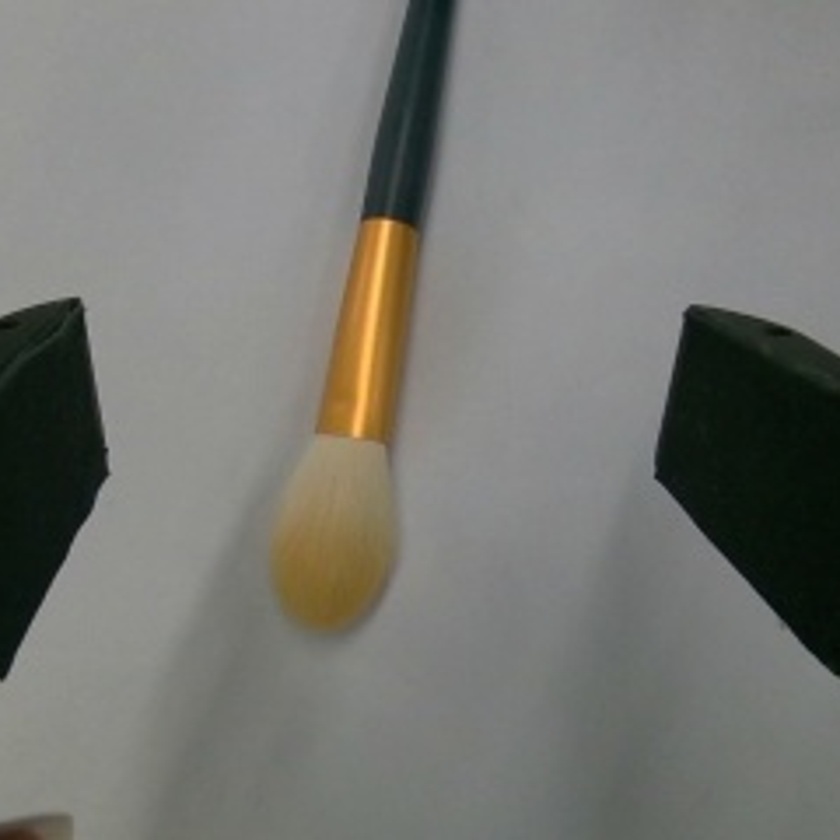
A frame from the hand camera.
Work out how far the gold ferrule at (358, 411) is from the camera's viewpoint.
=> 15.2 cm.
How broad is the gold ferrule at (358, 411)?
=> 1.4 cm.
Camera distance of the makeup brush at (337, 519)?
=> 14.3 cm.
